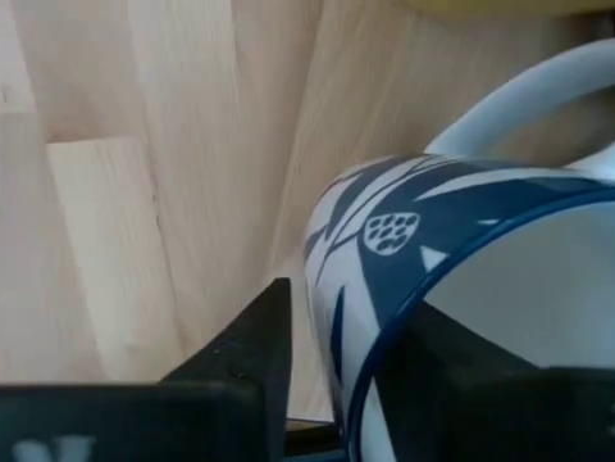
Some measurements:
Give me the difference in range between the spot at pixel x=17, y=275 and the spot at pixel x=363, y=132, the first being farther. In inches, please.
roughly 1.2 inches
Guess how far the handle at x=591, y=104 is from the lens. In inches, please.
roughly 7.1 inches
Please report the distance between the lens and the spot at pixel x=146, y=87. In inches, please.
roughly 7.2 inches
What's the depth to the spot at pixel x=414, y=104 in inches?
roughly 6.5 inches
